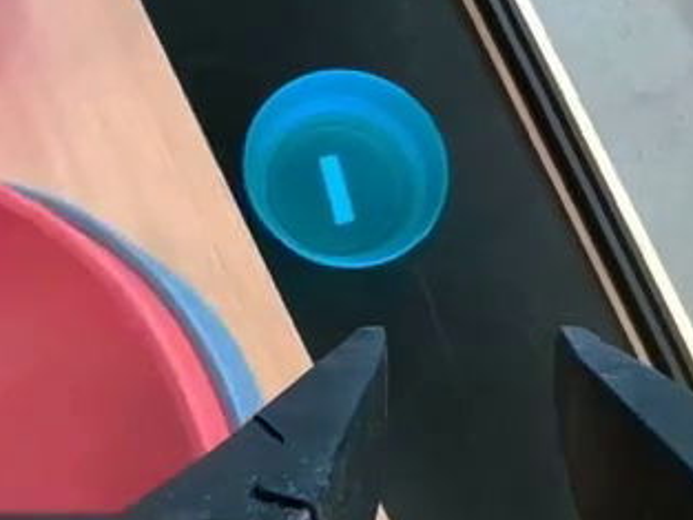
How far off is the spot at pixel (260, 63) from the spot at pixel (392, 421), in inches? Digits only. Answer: 9.6
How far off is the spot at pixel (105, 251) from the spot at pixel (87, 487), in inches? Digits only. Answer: 3.1
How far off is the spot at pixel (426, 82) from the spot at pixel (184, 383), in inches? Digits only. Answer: 15.8
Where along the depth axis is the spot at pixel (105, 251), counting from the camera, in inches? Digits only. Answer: 5.6
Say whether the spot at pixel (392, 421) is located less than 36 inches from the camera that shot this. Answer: Yes
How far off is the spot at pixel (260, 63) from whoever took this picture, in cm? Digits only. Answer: 47.4
